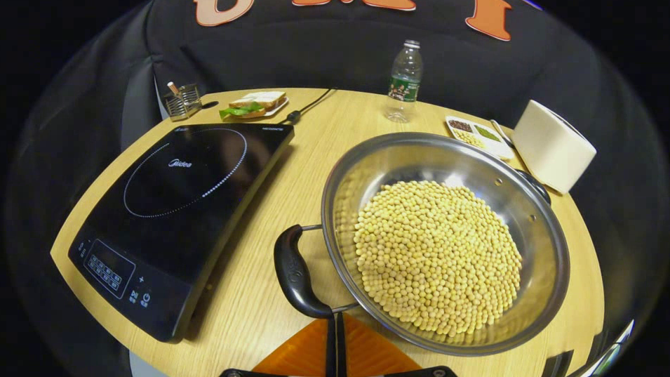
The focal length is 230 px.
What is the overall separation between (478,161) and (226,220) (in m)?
0.317

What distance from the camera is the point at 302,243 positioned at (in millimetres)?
235

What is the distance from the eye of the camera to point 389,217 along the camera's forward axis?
0.801 feet

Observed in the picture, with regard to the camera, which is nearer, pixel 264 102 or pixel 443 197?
pixel 443 197

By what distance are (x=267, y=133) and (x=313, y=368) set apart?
0.317 m

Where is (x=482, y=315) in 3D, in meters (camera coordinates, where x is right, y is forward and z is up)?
(0.150, 0.153, -0.136)

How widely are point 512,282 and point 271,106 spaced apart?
0.547 meters

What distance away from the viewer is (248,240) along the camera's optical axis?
0.773 ft

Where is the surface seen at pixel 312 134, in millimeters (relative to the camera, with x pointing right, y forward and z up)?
(-43, 421, 119)

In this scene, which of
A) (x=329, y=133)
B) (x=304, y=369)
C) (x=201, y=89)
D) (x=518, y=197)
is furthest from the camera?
(x=201, y=89)

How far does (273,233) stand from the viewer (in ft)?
0.801

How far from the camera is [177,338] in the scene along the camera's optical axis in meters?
0.107

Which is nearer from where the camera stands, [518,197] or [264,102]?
[518,197]

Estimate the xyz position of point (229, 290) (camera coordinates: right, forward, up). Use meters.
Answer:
(-0.108, 0.186, -0.113)

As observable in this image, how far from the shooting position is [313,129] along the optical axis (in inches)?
17.22

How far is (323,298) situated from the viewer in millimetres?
186

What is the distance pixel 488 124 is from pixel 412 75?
14.37 inches

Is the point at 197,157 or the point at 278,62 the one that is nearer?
the point at 197,157

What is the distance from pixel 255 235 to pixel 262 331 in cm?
12.3

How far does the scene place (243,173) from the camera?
0.247m

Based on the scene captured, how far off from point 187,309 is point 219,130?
301 millimetres

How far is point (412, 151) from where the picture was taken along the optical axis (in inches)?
10.83

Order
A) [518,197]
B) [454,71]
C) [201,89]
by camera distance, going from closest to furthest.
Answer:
[518,197] < [454,71] < [201,89]
